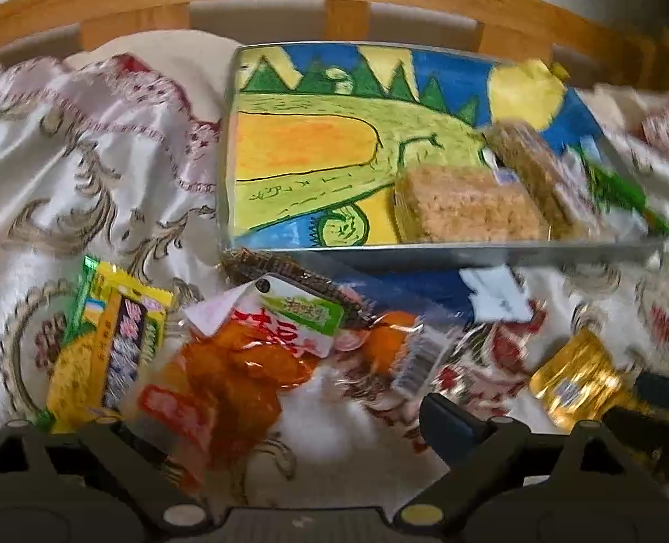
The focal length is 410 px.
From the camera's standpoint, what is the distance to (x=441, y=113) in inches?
13.72

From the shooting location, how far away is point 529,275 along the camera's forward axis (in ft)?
0.80

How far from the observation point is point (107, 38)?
31.7cm

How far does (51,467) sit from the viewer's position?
59 millimetres

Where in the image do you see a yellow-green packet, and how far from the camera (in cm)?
(105,353), 15.7 cm

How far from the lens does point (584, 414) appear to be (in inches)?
6.56

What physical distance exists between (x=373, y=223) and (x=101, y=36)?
0.34 meters

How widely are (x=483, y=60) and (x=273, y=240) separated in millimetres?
315

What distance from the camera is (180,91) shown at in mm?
311

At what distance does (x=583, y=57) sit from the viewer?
17.19 inches

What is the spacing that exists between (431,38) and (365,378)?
40.2cm

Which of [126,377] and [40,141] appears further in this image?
[40,141]

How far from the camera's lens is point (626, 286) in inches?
9.45

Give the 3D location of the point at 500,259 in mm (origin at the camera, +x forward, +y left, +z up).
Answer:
(239, -104, 9)

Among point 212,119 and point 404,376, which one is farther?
point 212,119

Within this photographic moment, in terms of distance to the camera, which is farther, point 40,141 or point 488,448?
point 40,141

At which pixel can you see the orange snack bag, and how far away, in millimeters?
(236, 374), 162 millimeters

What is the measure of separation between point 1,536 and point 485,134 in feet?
1.24

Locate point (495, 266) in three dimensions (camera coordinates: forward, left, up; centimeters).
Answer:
(24.4, -10.3, 0.4)
